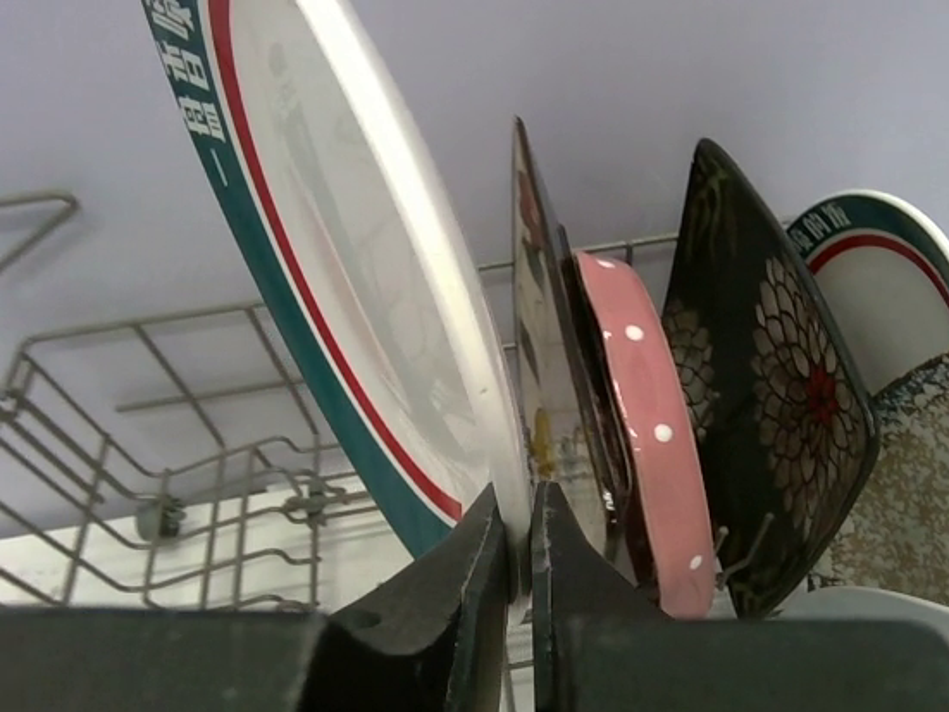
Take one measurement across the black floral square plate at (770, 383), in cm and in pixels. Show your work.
Physical size: about 19.4 cm
Opposite edges: (717, 145), (813, 564)
Apparent size = sqrt((813 - 717)^2 + (564 - 145)^2) = 430 px
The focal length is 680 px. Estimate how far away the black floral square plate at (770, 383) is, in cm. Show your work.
Distance from the camera = focal length * physical size / apparent size = 680 * 19.4 / 430 = 30.7 cm
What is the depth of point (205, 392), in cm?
42.2
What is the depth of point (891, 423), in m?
0.275
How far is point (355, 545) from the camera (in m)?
0.442
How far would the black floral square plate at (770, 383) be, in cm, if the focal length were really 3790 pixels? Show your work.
Distance from the camera = focal length * physical size / apparent size = 3790 * 19.4 / 430 = 171.0 cm
